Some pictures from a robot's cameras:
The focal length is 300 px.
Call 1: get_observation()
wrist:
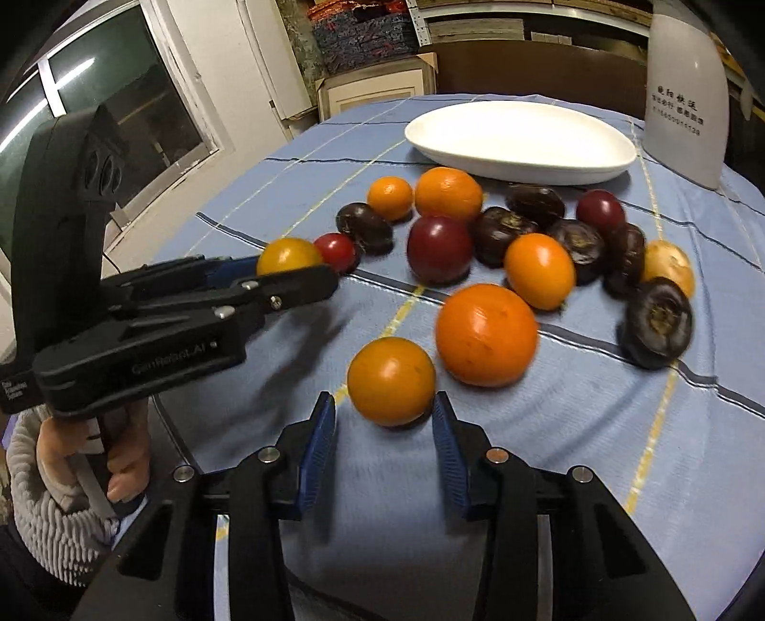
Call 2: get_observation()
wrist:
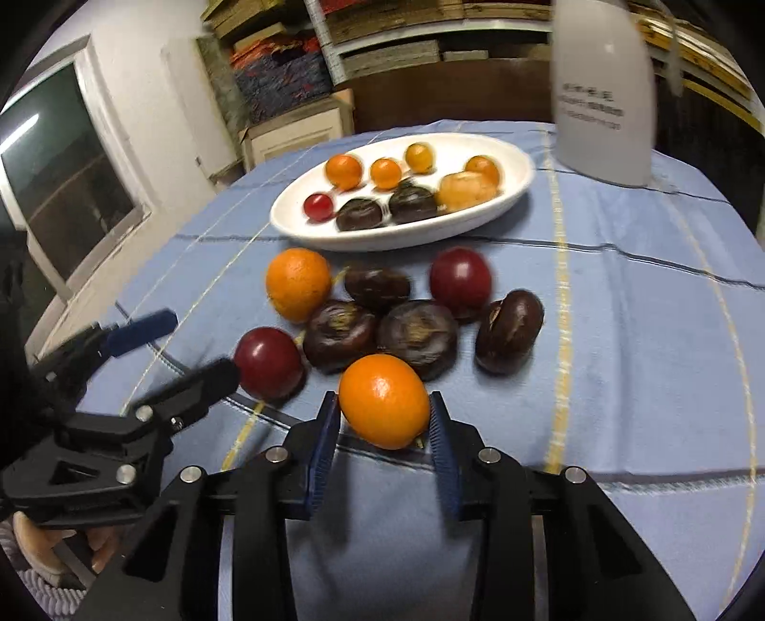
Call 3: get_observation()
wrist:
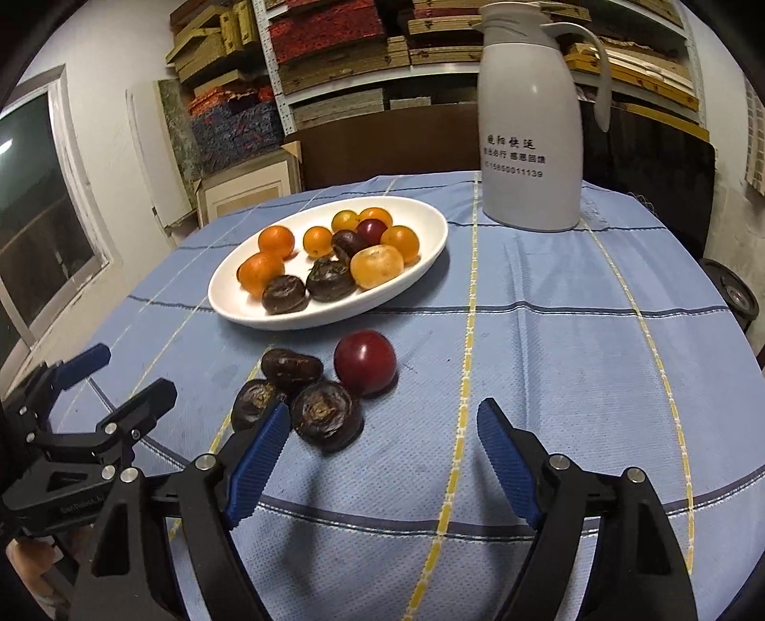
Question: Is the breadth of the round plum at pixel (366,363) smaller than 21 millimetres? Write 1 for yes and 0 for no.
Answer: 0

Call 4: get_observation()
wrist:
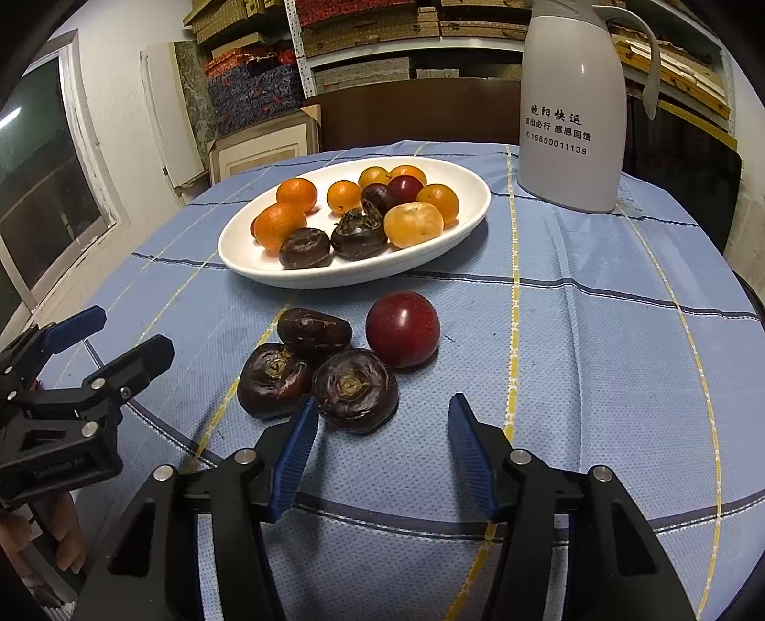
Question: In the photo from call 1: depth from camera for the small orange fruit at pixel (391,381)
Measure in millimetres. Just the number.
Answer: 107

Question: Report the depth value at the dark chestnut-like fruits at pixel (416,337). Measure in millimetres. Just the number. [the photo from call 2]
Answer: 140

